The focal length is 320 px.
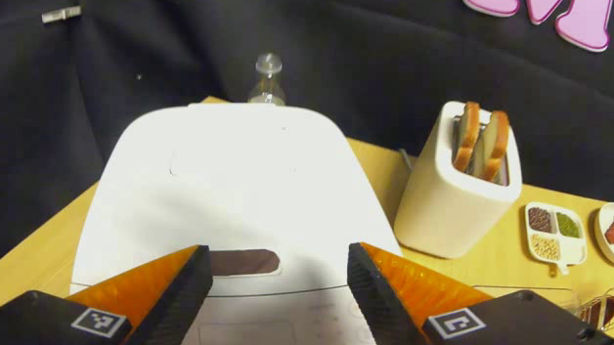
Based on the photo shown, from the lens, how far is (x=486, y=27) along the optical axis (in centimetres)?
43.7

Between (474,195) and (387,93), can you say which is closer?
(474,195)

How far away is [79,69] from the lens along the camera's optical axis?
623 millimetres

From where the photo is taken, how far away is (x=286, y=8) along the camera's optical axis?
50.0cm

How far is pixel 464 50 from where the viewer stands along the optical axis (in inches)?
18.79

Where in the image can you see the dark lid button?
(244, 261)

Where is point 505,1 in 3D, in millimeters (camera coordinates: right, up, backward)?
(367, 310, -389)

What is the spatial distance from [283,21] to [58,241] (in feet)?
1.91

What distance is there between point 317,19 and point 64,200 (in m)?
0.93

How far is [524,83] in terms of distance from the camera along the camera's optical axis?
0.47 m

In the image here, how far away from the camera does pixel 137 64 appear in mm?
647

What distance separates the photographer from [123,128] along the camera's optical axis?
2.489 feet

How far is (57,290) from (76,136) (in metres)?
0.62

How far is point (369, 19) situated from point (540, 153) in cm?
47.6

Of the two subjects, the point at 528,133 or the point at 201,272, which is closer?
the point at 201,272

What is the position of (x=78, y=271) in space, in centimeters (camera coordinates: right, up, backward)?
(-15.1, -8.9, -16.5)

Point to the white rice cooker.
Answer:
(225,182)

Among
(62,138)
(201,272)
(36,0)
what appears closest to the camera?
(201,272)

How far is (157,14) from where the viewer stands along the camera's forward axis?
1.803 ft
